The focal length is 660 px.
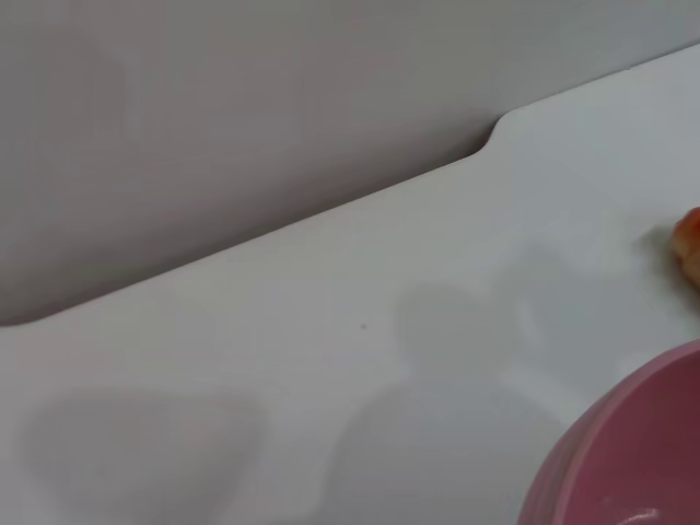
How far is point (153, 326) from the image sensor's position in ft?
1.121

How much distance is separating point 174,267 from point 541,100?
29.9cm

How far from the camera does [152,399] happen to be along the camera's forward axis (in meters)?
0.318

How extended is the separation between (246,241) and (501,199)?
0.551ft

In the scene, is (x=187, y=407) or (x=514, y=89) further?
(x=514, y=89)

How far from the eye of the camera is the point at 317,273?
378mm

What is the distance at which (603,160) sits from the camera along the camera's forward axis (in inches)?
18.71

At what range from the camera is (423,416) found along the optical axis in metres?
0.336

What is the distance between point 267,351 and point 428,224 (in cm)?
13.5

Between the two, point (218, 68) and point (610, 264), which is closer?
point (218, 68)

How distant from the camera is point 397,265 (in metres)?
0.391

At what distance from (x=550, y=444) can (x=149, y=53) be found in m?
0.263

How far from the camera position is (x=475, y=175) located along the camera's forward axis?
1.463 ft

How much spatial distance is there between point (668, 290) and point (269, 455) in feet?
0.872

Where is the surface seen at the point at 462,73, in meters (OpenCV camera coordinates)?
(0.075, -0.120, 0.418)

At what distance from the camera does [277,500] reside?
30.0 cm

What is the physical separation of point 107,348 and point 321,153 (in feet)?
0.539

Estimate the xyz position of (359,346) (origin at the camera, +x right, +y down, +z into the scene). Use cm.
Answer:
(0.9, 4.3, 35.4)

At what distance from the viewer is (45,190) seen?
0.305m

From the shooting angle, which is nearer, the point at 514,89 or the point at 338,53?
the point at 338,53

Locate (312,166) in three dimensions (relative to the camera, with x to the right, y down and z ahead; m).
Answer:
(-0.019, -0.060, 0.405)
